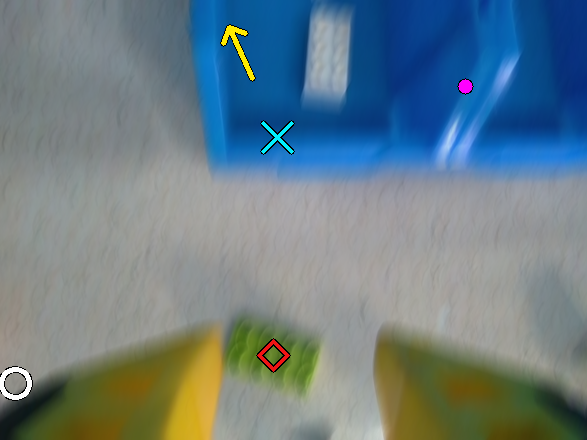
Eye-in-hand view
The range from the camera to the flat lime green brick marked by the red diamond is twenty-five centimetres.
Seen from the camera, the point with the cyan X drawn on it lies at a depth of twenty-two centimetres.
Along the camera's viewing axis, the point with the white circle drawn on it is twenty-four centimetres out.
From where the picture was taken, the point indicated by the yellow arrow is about twenty-seven centimetres away.
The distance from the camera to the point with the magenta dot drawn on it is nineteen centimetres.
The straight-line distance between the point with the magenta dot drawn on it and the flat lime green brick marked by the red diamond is twenty centimetres.
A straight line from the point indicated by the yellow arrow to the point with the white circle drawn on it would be twenty-nine centimetres long.
